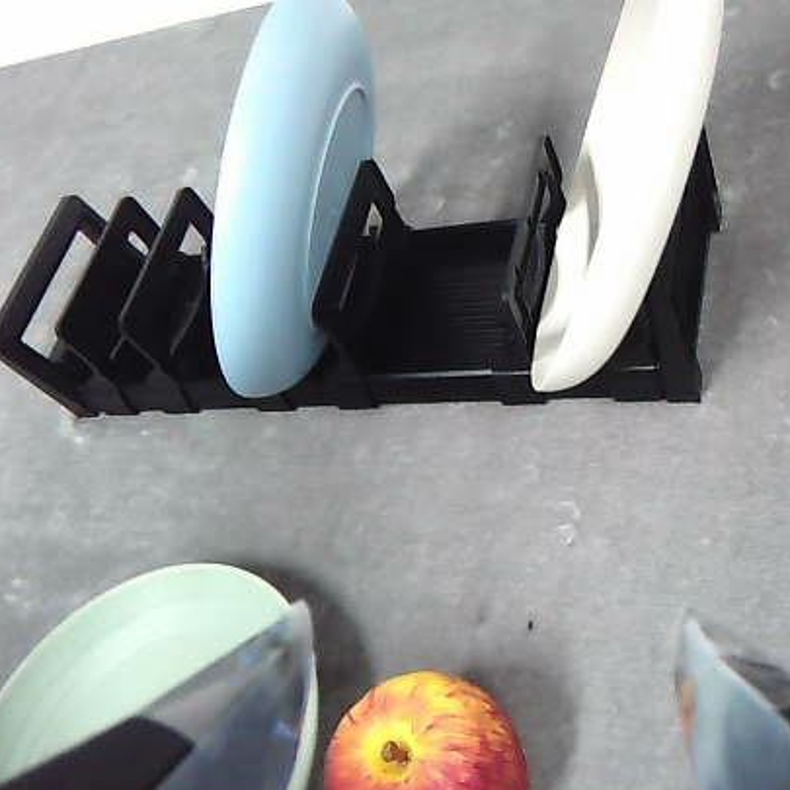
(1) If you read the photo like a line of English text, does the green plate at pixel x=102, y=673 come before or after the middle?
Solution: before
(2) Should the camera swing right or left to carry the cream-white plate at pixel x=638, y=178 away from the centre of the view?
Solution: left
